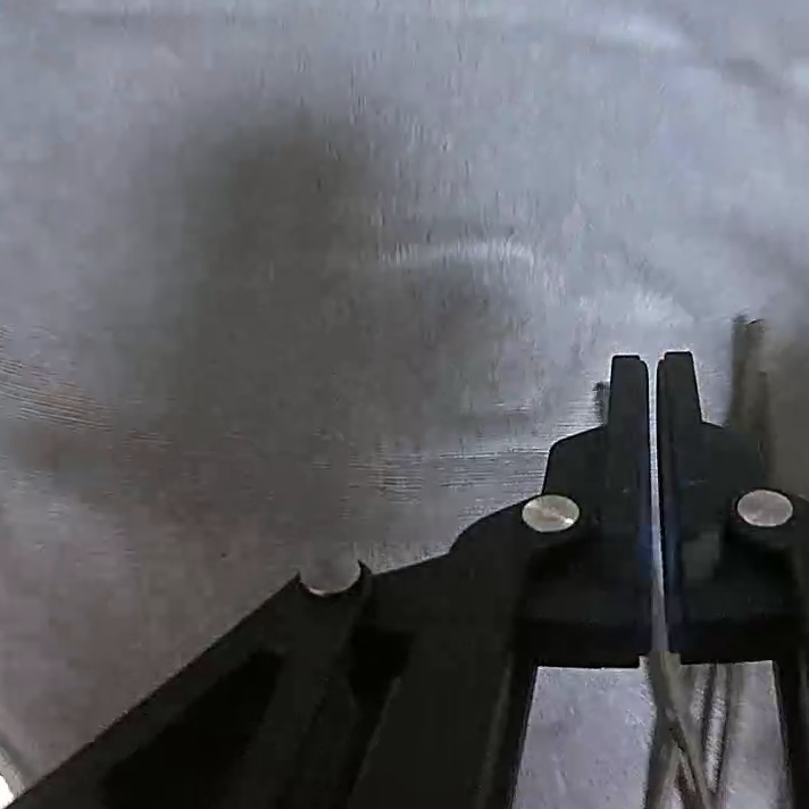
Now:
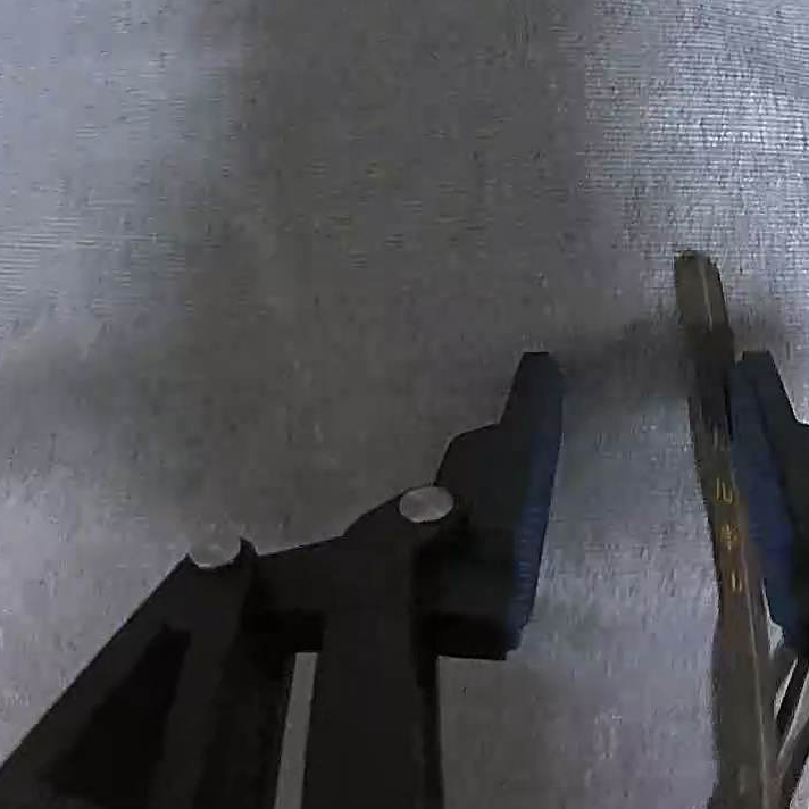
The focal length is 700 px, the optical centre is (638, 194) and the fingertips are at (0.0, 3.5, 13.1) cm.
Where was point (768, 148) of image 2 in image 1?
[647, 322]
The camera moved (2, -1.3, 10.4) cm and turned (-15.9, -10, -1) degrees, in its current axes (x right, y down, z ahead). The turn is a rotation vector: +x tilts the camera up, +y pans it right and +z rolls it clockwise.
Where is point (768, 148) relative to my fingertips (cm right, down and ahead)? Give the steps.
Match in image 1: (647, 322)
Lens distortion: too large to triangulate
Depth ≈ 14.5 cm
Right of the camera = (x - centre x) × depth / focal length = (768 - 638) × 14.5 / 700 = 2.7 cm
Down from the camera = (y - centre y) × depth / focal length = (148 - 194) × 14.5 / 700 = -1.0 cm
From the fingertips = (right, down, depth) - fingertips = (2.7, -1.0, 14.5) - (0.0, 3.5, 13.1) = (2.7, -4.5, 1.4) cm
Between the fingers? no
